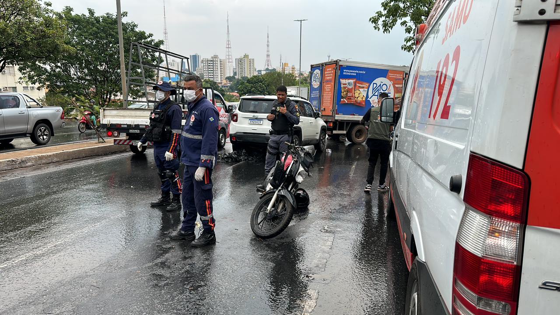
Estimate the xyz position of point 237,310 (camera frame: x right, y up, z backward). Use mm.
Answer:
(-346, -1244, -2922)

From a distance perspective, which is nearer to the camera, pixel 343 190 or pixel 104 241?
pixel 104 241

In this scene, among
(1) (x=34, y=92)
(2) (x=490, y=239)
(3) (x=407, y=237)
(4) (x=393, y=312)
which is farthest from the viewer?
(1) (x=34, y=92)

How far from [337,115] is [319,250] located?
10432 millimetres

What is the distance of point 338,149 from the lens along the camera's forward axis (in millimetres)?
13133

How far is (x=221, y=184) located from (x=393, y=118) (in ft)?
12.9

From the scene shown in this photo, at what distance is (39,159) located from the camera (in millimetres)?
9055

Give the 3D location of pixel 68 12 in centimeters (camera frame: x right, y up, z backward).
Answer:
(-1477, 1010, -2516)

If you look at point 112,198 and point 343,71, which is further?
point 343,71

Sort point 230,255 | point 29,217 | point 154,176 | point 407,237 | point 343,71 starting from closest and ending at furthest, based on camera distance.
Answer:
point 407,237, point 230,255, point 29,217, point 154,176, point 343,71

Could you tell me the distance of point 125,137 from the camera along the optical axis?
10.5 m

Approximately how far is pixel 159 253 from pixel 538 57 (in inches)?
150

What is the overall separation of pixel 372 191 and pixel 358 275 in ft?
11.7

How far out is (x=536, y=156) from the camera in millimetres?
1162

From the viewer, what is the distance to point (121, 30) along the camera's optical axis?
15.2 m

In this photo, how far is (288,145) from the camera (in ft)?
16.7

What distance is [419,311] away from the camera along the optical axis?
1854mm

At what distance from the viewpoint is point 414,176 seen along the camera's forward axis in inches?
97.4

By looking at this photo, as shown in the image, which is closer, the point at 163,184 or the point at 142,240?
the point at 142,240

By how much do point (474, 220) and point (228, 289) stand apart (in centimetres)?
246

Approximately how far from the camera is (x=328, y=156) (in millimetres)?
11352

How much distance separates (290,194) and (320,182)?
3289 millimetres

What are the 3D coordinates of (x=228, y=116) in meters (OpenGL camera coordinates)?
(-1.94, 1.56, -13.56)
